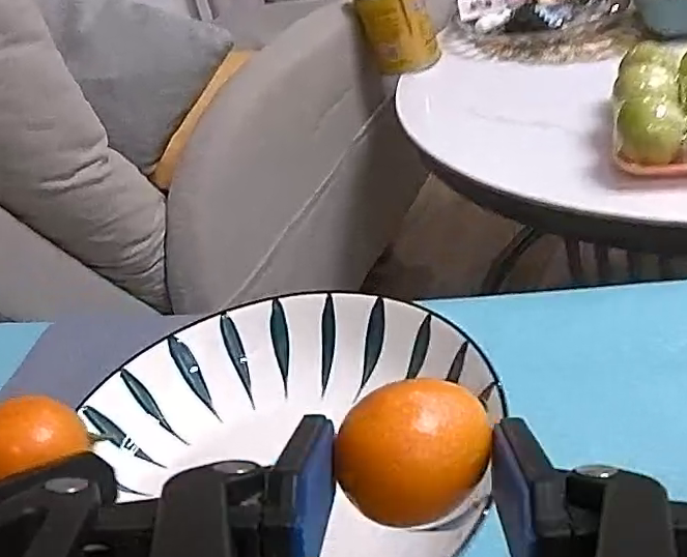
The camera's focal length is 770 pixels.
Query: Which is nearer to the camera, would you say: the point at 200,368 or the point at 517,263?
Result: The point at 200,368 is in front.
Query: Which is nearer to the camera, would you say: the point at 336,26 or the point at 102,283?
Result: The point at 102,283 is in front.
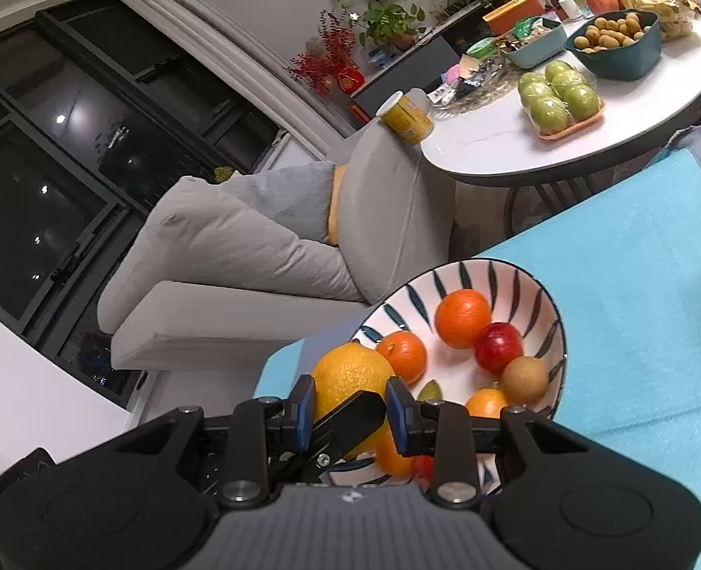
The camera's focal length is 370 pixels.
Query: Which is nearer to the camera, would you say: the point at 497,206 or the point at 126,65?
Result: The point at 497,206 is in front.
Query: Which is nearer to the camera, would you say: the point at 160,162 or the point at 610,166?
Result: The point at 610,166 is in front.
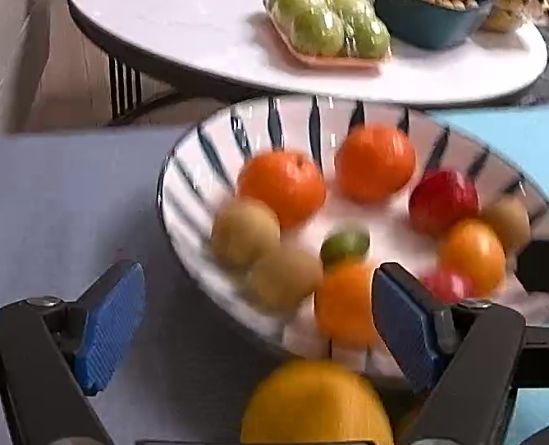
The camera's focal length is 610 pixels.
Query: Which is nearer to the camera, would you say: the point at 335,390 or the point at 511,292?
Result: The point at 335,390 is in front.
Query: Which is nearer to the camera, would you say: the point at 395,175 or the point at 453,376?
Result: The point at 453,376 is in front.
